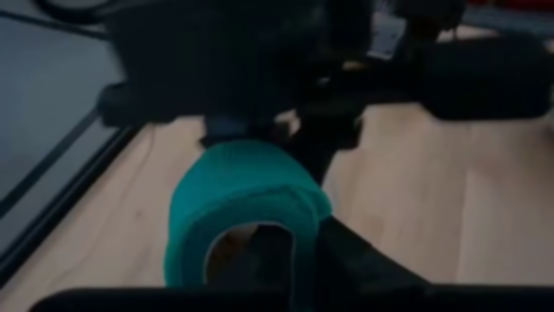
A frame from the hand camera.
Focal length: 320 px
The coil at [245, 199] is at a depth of 0.085 meters.
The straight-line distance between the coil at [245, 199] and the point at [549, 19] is 2.111 meters.
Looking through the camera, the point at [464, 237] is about 0.387 meters away.
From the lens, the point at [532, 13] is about 1.608 meters away.
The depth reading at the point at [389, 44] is 0.584 meters.
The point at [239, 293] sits 0.034 meters from the camera.
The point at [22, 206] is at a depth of 1.293 meters.
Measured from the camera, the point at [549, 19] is 1.600 meters away.
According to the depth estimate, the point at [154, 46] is 0.093 meters from the camera.
